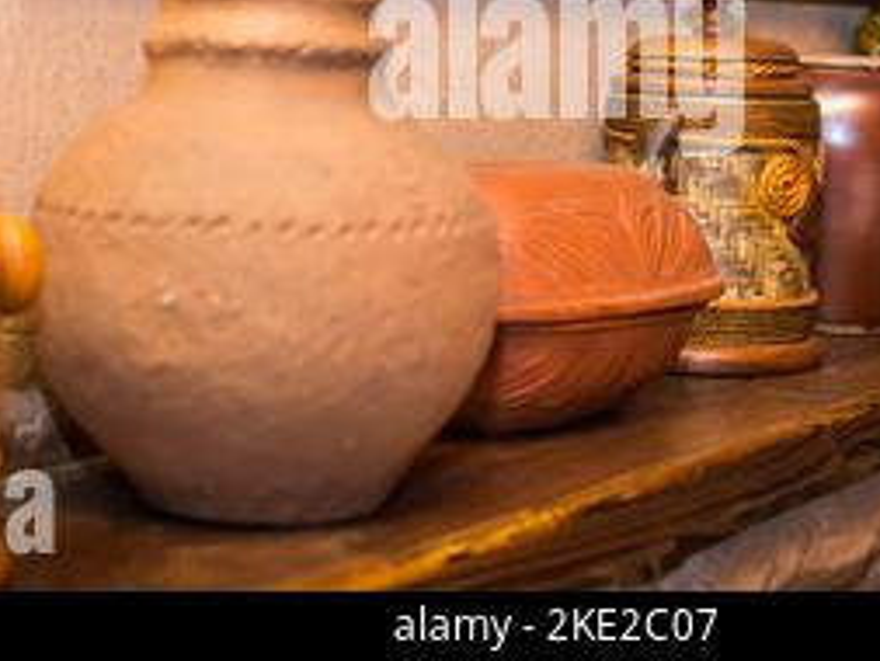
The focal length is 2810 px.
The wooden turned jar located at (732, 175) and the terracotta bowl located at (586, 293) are twenty-four centimetres apart.
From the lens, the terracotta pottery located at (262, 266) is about one hundred thirty-one centimetres away.
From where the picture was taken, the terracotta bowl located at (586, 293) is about one hundred fifty-three centimetres away.
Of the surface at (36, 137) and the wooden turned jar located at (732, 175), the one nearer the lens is the surface at (36, 137).
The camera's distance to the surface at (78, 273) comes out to one hundred thirty-three centimetres.
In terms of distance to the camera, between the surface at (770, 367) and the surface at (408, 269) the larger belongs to the surface at (770, 367).
